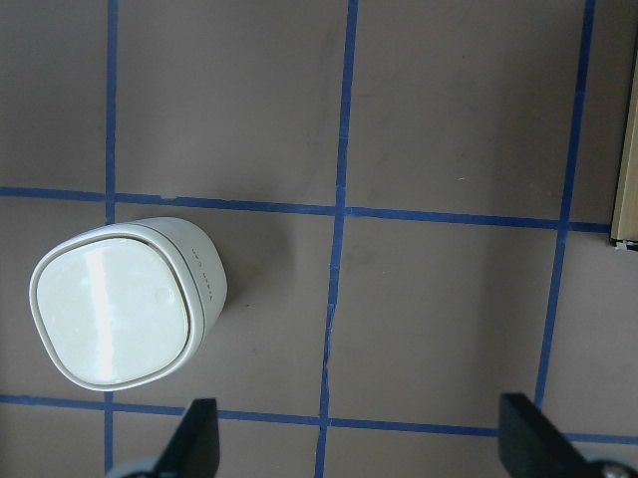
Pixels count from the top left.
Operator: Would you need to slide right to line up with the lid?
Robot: No
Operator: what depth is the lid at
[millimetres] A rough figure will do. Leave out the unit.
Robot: 362
